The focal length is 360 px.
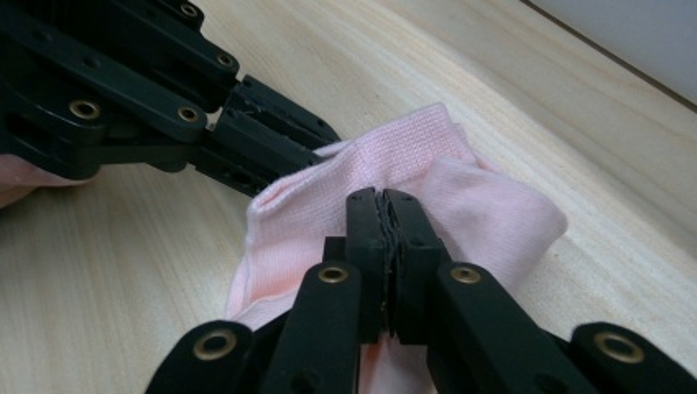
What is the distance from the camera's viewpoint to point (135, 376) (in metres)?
0.12

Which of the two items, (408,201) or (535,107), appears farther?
(535,107)

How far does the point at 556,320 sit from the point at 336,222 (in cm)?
7.2

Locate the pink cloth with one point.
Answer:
(459, 197)

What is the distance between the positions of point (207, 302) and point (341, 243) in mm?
70

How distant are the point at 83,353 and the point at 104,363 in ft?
0.03

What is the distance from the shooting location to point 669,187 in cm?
11.6

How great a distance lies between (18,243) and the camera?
0.508ft

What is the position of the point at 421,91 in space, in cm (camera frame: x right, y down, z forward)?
(3.1, -4.4, 15.0)

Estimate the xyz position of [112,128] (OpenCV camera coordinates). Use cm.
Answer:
(-5.8, -1.7, 8.8)

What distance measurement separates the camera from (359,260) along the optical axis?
7.3cm

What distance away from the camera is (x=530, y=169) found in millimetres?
127

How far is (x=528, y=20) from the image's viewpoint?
155mm

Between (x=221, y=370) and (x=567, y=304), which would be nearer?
(x=221, y=370)

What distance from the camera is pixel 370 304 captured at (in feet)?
0.24

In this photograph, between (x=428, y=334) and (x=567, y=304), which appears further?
(x=567, y=304)

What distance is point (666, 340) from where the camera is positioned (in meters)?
0.10

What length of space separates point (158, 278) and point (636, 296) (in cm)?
16.1
